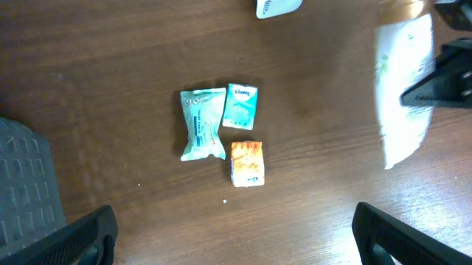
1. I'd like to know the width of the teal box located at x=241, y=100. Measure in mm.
51 millimeters
